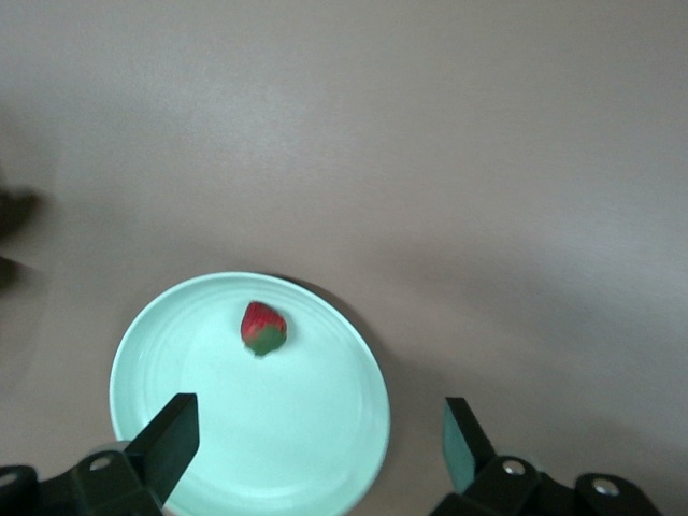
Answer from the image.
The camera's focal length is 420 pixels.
(1) wrist cam says up or down from the tool axis for the pale mint-green plate at 324,474?
Solution: down
(2) What's the depth to the pale mint-green plate at 324,474?
Solution: 12.1 in
